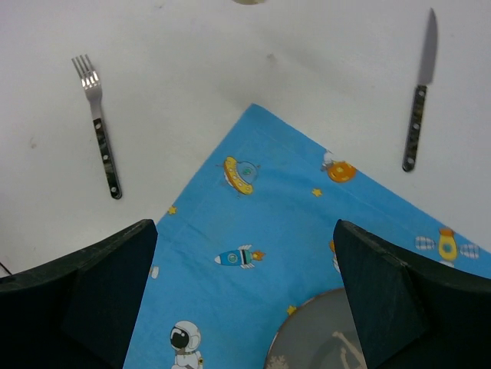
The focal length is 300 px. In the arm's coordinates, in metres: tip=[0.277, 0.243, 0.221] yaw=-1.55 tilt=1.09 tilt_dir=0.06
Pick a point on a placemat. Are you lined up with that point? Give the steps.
Placemat: pixel (246, 250)
Going straight down, the gripper lands at: (258, 244)
Gap right in the picture ≈ -0.014 m
Gap up in the picture ≈ -0.008 m
Picture right, in the arm's axes = (cos(yaw), sin(yaw)) = (cos(-1.55), sin(-1.55)) = (0.021, -1.000)
Picture up, in the arm's axes = (-sin(yaw), cos(yaw)) = (1.000, 0.021)
Move = gap right · picture right + gap up · picture up = -0.014 · (0.021, -1.000) + (-0.008) · (1.000, 0.021) = (-0.008, 0.014) m
Target = tip + move = (0.277, 0.243) + (-0.008, 0.014) = (0.269, 0.257) m
Distance to move = √((-0.008)² + 0.014²) = 0.016 m
Lined up (within 0.02 m)? 0.016 < 0.02, so yes
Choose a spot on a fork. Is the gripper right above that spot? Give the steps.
Fork: pixel (90, 82)
Going straight down, the gripper lands at: (258, 244)
Gap right in the picture ≈ -0.238 m
Gap up in the picture ≈ 0.228 m
Picture right, in the arm's axes = (cos(yaw), sin(yaw)) = (cos(-1.55), sin(-1.55)) = (0.021, -1.000)
Picture up, in the arm's axes = (-sin(yaw), cos(yaw)) = (1.000, 0.021)
Move = gap right · picture right + gap up · picture up = -0.238 · (0.021, -1.000) + 0.228 · (1.000, 0.021) = (0.223, 0.243) m
Target = tip + move = (0.277, 0.243) + (0.223, 0.243) = (0.500, 0.486) m
Distance to move = √(0.223² + 0.243²) = 0.330 m
Lined up (within 0.02 m)? 0.330 ≥ 0.02, so no
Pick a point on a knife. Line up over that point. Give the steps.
Knife: pixel (428, 58)
Going straight down, the gripper lands at: (258, 244)
Gap right in the picture ≈ 0.228 m
Gap up in the picture ≈ 0.237 m
Picture right, in the arm's axes = (cos(yaw), sin(yaw)) = (cos(-1.55), sin(-1.55)) = (0.021, -1.000)
Picture up, in the arm's axes = (-sin(yaw), cos(yaw)) = (1.000, 0.021)
Move = gap right · picture right + gap up · picture up = 0.228 · (0.021, -1.000) + 0.237 · (1.000, 0.021) = (0.242, -0.223) m
Target = tip + move = (0.277, 0.243) + (0.242, -0.223) = (0.519, 0.020) m
Distance to move = √(0.242² + (-0.223)²) = 0.329 m
Lined up to begin with (within 0.02 m)? 0.329 ≥ 0.02, so no
